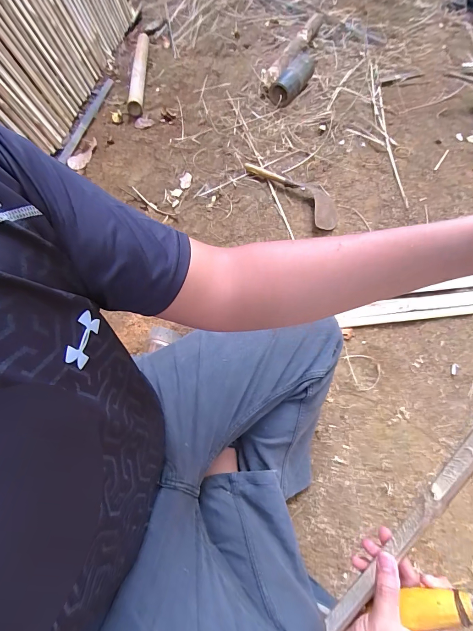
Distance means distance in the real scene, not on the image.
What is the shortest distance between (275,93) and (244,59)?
1.416 feet

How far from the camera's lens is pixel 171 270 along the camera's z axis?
301 mm

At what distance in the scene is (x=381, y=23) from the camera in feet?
5.397

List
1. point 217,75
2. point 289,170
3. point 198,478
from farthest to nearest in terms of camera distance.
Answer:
point 217,75 > point 289,170 > point 198,478

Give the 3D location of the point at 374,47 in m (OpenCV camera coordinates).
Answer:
(0.635, -1.232, 1.501)

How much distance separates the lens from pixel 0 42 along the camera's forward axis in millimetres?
1062

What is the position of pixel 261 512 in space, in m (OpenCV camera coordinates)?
(0.044, 0.338, 0.559)

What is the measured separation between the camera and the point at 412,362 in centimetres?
83.7

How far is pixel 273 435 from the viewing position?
59.9 cm

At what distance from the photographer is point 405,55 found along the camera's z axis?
1502mm

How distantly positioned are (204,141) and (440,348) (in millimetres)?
1126

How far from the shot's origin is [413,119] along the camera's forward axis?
1323 millimetres

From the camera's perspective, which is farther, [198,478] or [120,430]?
[198,478]

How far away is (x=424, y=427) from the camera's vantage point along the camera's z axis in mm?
762

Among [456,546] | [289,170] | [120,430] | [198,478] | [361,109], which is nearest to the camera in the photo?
[120,430]

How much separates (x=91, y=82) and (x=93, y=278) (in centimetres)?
164.6

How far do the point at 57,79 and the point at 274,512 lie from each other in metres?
1.642

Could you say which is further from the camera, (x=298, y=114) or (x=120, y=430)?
(x=298, y=114)

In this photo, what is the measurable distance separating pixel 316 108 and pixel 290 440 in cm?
129.6

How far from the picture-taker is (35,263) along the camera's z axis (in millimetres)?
229

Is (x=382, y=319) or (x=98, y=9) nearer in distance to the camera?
(x=382, y=319)

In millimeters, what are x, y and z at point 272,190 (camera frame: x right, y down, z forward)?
(126, -433, 1127)

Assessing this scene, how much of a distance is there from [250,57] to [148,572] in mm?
1998
